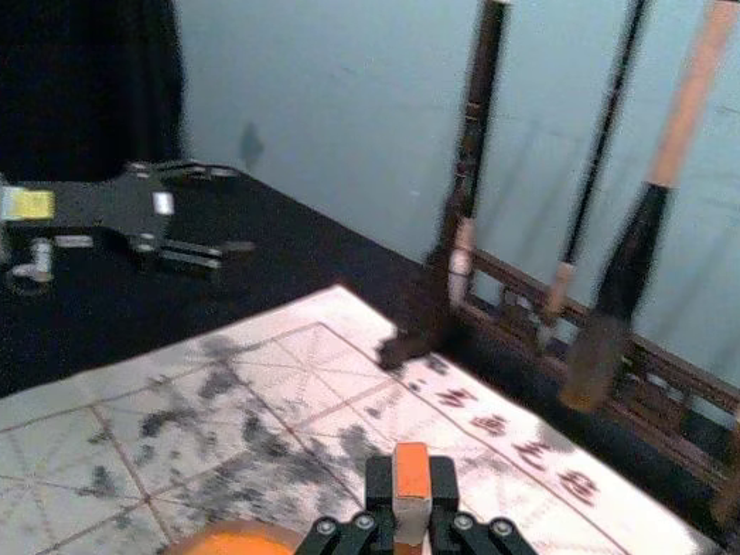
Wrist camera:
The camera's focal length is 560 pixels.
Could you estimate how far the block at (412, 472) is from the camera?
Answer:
14.2cm
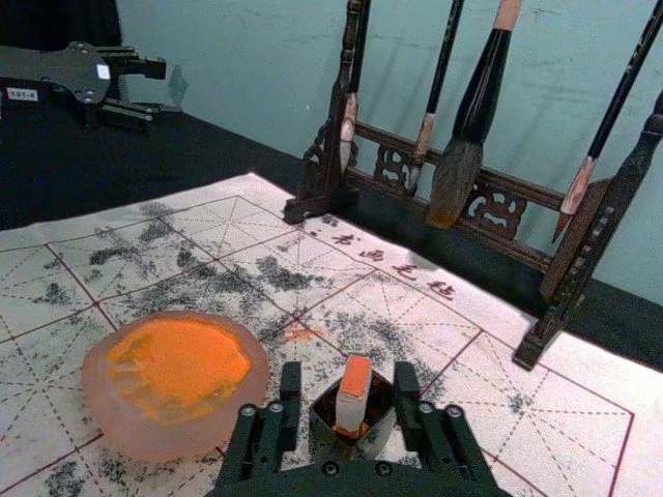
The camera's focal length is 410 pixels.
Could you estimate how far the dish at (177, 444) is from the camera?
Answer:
19.0cm
